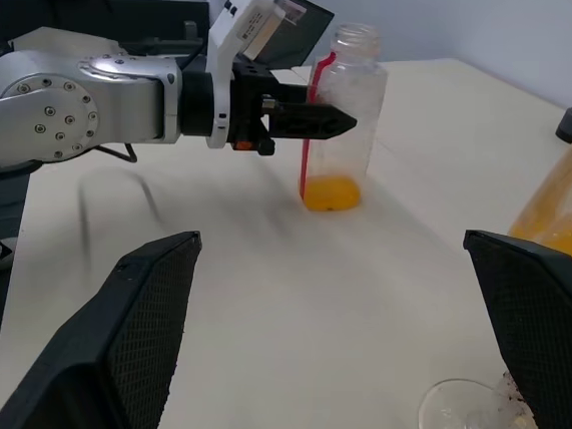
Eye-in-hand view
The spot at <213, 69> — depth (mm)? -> Approx. 279mm
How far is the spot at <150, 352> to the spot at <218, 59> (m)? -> Approx. 0.241m
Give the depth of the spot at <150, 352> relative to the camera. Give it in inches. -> Approx. 2.8in
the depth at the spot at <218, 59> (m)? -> Approx. 0.272m
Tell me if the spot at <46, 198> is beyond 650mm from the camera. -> No
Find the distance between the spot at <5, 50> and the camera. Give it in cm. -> Approx. 25.4cm
